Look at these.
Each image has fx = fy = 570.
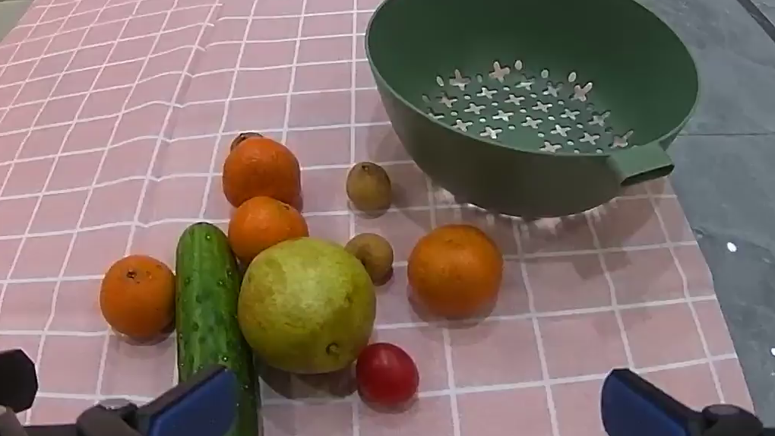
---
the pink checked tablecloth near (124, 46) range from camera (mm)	461
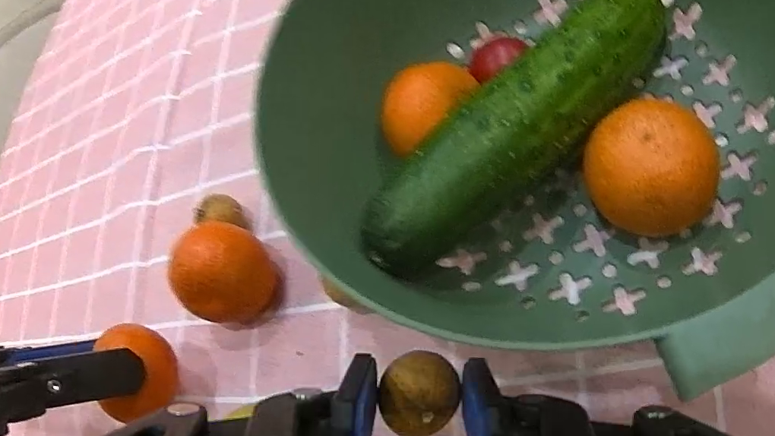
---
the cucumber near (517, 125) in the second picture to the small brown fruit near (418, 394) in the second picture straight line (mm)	91
